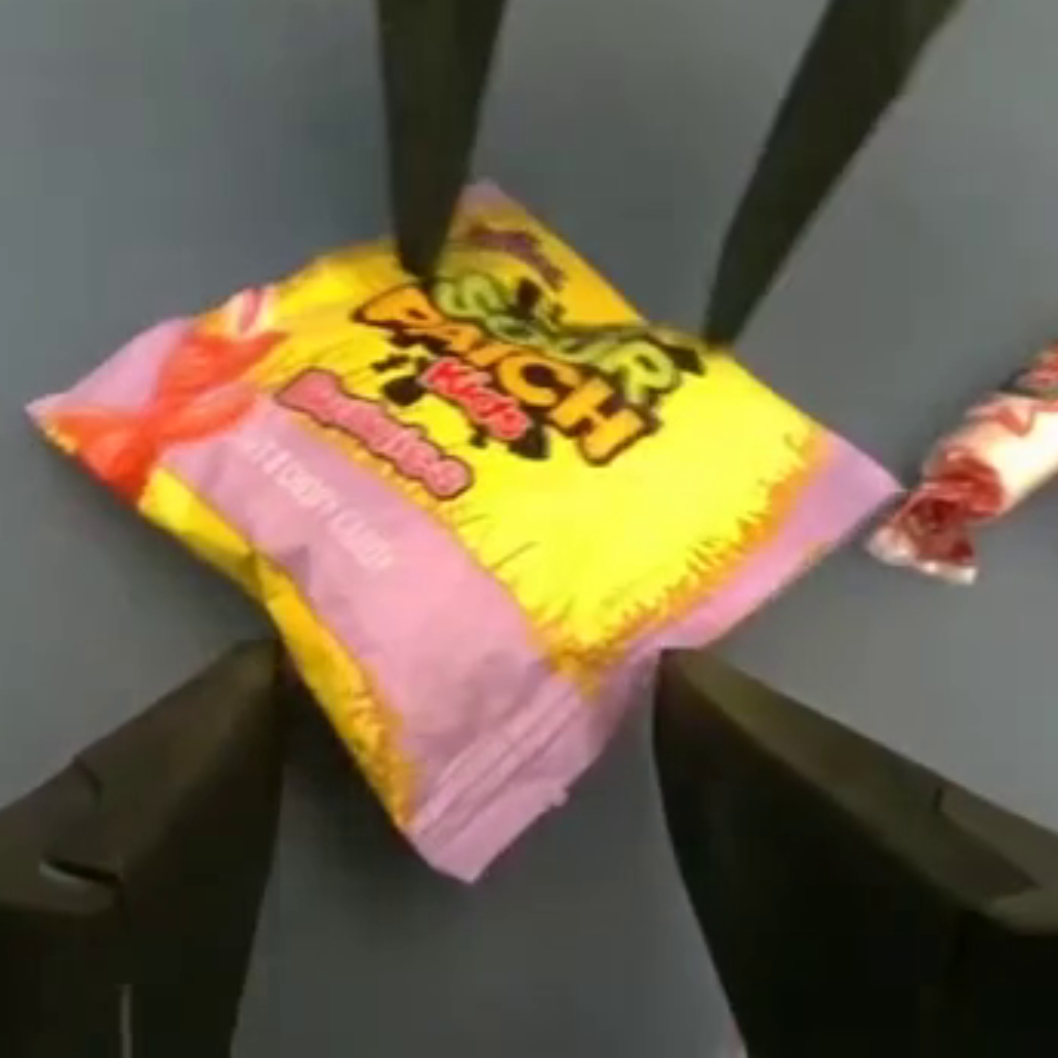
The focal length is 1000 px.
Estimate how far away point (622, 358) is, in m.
0.120
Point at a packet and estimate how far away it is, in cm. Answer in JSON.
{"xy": [505, 490], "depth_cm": 10.8}
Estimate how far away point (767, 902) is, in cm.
8.1
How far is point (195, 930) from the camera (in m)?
0.072
